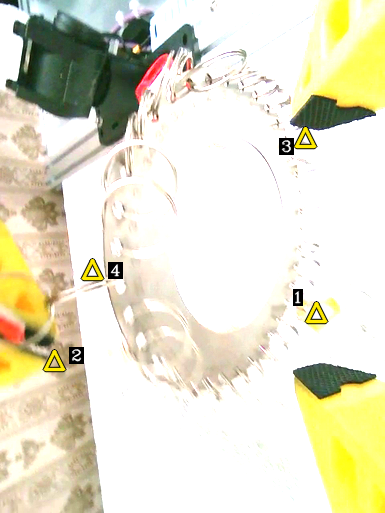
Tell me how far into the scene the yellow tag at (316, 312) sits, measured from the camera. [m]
0.270 metres.
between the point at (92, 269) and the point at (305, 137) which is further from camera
The point at (92, 269).
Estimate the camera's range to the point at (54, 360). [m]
0.584 metres.
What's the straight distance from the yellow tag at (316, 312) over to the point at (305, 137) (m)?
0.150 metres.
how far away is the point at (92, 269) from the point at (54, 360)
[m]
0.209 metres.
